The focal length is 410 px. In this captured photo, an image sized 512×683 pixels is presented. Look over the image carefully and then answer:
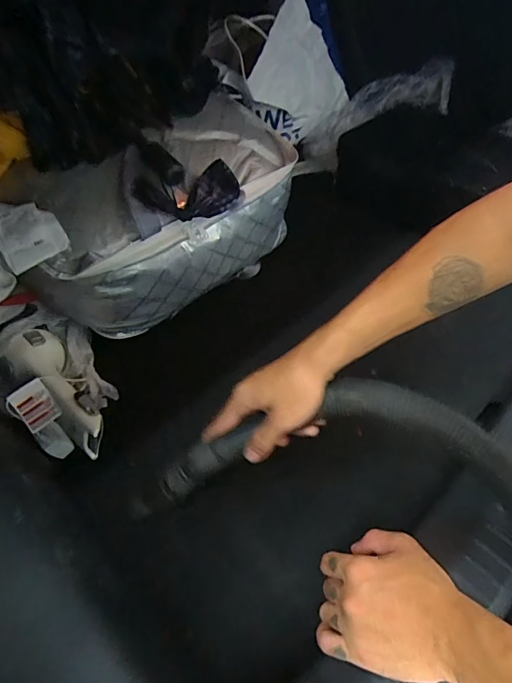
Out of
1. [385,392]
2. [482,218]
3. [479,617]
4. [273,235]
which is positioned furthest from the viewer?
[273,235]

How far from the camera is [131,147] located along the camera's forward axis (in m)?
0.61

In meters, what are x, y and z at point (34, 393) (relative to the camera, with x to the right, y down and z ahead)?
(-0.280, 0.067, 0.541)

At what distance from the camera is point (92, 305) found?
25.20 inches

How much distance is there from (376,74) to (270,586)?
1140mm

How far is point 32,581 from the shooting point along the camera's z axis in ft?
1.01

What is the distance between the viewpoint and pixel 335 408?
16.28 inches

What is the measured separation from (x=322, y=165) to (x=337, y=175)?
4.34 inches

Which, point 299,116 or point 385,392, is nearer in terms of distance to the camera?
point 385,392

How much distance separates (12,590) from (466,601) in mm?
337

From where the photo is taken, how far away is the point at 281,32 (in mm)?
850

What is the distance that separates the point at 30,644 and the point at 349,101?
45.58 inches

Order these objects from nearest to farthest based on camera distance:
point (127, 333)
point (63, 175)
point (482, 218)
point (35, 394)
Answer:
point (482, 218) → point (35, 394) → point (63, 175) → point (127, 333)

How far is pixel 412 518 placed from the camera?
50.9cm

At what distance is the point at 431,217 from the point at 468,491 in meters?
0.76

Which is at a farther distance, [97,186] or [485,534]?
[97,186]

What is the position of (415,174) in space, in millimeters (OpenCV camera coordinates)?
(378, -392, 968)

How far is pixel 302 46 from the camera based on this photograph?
90.9 cm

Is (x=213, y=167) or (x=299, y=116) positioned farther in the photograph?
(x=299, y=116)

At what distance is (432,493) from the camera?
52.9cm

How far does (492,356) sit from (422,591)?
0.47m

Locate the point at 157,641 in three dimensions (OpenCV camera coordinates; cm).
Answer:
(-9.9, 30.5, 41.8)

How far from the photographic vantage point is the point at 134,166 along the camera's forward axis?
0.60 metres
